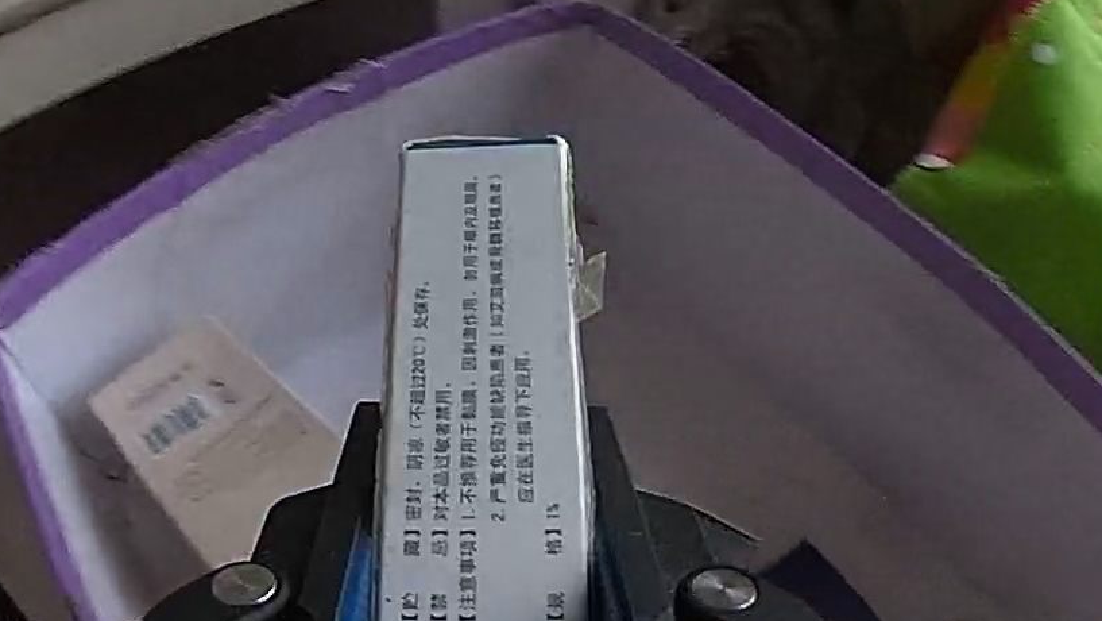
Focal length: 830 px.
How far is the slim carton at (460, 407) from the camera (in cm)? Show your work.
True size ≈ 2.5 cm
Endpoints: (383, 407), (586, 407)
Apparent size = 586 − 383 = 203 px
Depth = focal length × true size / apparent size = 830 × 2.5 / 203 = 10.2 cm
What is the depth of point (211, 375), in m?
0.236
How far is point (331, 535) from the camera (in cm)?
8.8
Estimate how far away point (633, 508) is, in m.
0.093
